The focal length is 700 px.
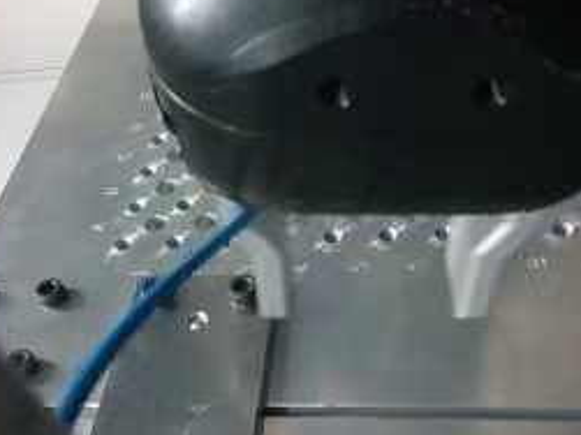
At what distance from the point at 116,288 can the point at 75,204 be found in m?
0.053

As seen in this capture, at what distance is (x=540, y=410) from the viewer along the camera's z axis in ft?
0.650

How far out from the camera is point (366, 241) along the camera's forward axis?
0.252 m

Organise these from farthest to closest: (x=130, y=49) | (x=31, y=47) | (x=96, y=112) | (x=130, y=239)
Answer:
(x=31, y=47) → (x=130, y=49) → (x=96, y=112) → (x=130, y=239)

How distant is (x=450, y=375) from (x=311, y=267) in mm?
64

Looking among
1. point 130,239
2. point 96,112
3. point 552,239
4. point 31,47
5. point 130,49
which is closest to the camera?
point 552,239

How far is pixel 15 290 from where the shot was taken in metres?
0.264

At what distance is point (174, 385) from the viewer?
0.220 m

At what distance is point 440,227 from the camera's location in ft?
0.822

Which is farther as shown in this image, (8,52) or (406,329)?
(8,52)

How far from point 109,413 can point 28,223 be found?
0.104 metres

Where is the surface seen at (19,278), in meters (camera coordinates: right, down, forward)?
(-0.101, 0.023, 0.268)

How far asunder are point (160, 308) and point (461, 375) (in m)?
0.103

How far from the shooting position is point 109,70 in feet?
1.164

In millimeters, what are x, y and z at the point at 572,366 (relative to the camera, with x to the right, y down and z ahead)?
(84, 45, 206)

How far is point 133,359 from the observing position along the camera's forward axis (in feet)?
0.751

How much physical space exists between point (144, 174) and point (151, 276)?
6.0cm

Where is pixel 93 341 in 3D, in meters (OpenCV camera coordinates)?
(-0.067, 0.042, 0.241)

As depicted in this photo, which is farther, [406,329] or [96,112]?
[96,112]

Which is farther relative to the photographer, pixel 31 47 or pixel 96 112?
pixel 31 47

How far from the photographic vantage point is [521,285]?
228 millimetres

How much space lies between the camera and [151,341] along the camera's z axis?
23.3cm

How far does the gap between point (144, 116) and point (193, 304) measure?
0.117 metres
